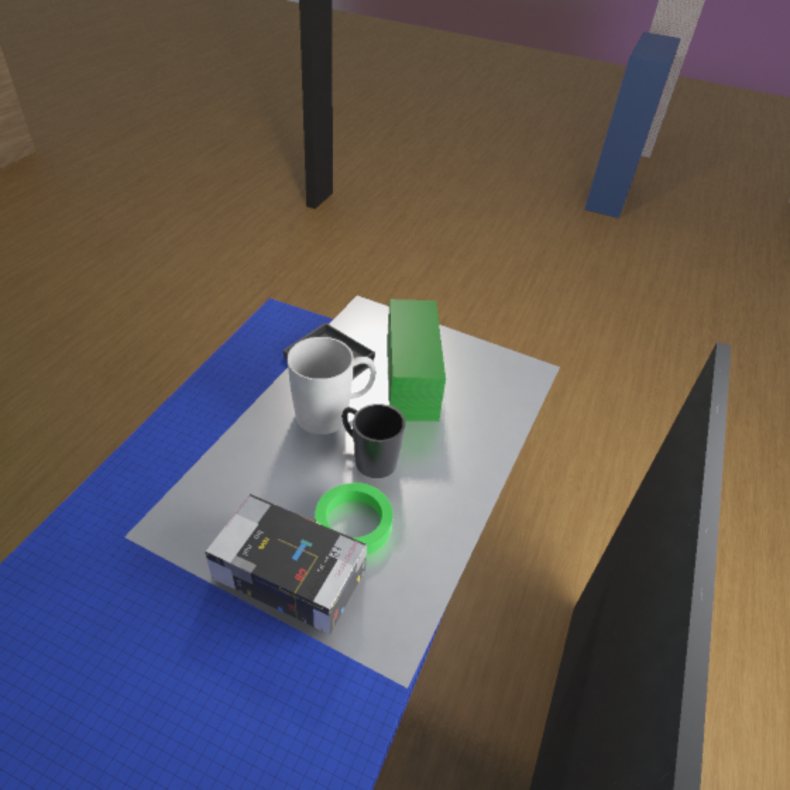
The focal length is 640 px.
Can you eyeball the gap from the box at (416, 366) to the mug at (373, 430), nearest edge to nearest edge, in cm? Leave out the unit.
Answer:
5.1
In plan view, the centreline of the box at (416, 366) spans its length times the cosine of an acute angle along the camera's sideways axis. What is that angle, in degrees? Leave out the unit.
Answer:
88
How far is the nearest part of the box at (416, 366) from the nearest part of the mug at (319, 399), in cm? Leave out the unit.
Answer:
2.3
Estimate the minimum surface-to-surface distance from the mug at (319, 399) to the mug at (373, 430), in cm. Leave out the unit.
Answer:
1.0
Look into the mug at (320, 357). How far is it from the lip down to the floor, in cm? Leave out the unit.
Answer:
11.6
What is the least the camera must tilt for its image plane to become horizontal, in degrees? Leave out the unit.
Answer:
46
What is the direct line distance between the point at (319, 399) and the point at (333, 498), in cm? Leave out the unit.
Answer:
14.7
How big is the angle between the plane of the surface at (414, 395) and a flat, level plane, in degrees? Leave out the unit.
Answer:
90
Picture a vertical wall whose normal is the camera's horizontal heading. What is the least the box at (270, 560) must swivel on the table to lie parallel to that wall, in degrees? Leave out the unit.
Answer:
24
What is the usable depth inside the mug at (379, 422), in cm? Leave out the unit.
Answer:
8.5
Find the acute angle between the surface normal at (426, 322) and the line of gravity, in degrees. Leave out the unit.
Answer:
0
